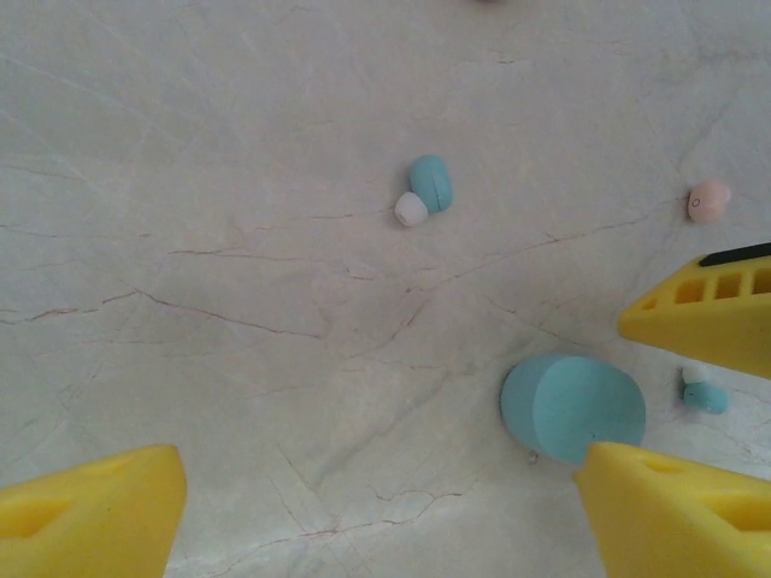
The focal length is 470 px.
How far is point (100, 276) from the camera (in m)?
0.140
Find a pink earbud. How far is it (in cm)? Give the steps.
Position in the image: (707, 200)
Endpoints: (697, 223), (715, 180)
Size in the image = √((715 − 697)² + (223 − 180)²) = 47 px
True size ≈ 2.3 cm
Depth = focal length × true size ÷ size in the image = 470 × 2.3 ÷ 47 = 23.0 cm
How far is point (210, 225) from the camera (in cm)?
15.3
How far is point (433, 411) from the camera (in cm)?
18.0
